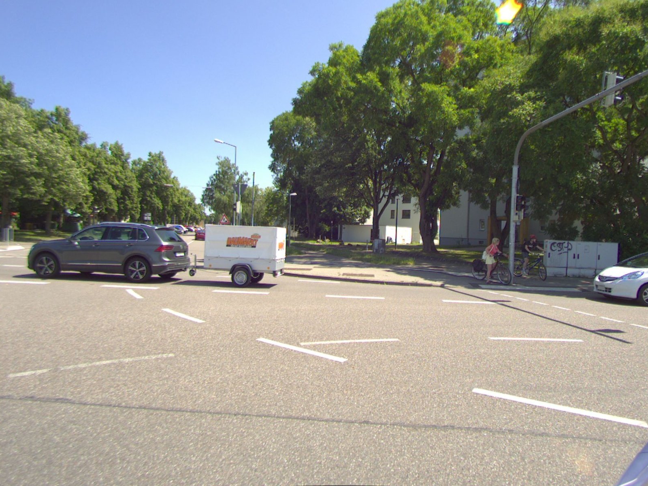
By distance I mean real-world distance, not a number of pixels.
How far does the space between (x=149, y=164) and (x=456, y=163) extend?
64040 millimetres

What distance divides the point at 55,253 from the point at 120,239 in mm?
1925

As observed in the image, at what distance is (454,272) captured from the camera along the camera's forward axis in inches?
658

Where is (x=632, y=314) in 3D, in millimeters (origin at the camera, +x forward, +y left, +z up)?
(8281, -6564, -1452)

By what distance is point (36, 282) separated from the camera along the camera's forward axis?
418 inches

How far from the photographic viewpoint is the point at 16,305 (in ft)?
24.5

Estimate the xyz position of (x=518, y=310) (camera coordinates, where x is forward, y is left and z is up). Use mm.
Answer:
(8421, -4151, -1389)

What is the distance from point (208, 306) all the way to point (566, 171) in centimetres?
1426

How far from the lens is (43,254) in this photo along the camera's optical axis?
1179 cm

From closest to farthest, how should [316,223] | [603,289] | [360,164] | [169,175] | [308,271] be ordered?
[603,289] < [308,271] < [360,164] < [316,223] < [169,175]

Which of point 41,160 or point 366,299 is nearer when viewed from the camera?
point 366,299

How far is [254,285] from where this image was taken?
38.1 feet

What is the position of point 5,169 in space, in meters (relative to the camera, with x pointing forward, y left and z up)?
(33.22, 25.35, 5.63)

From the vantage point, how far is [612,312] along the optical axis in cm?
849

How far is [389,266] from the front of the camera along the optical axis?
739 inches

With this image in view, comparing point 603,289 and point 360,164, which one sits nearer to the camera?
point 603,289

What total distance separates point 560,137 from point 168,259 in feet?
47.8

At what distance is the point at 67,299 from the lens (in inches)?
326

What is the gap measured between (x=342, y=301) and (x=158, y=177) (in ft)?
236

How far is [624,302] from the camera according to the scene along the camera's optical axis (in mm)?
10177

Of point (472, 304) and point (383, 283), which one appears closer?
point (472, 304)

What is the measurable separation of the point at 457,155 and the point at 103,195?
158 feet

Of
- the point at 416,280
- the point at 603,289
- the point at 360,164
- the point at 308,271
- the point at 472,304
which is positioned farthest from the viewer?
the point at 360,164
